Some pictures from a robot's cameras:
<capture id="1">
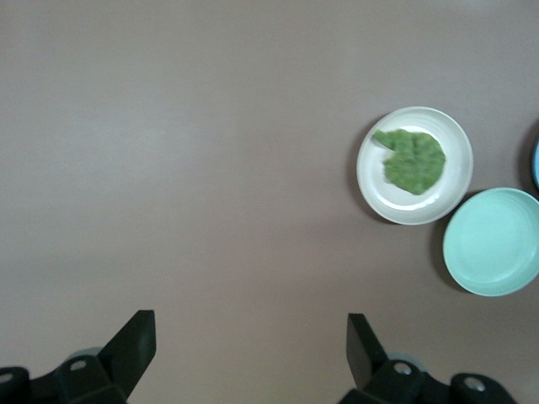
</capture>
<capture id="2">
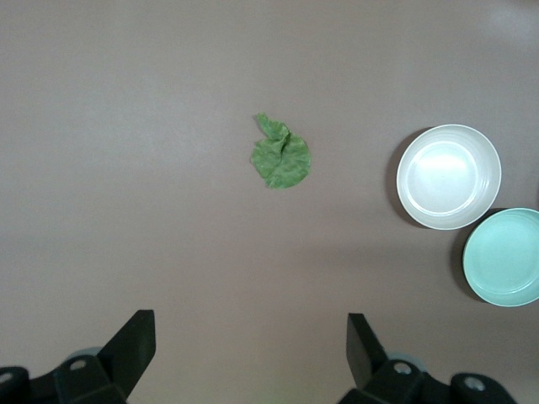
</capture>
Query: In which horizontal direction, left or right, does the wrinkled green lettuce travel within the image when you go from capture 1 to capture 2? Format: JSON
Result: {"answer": "left"}
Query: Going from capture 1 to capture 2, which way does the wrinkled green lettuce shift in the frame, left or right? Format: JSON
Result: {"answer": "left"}
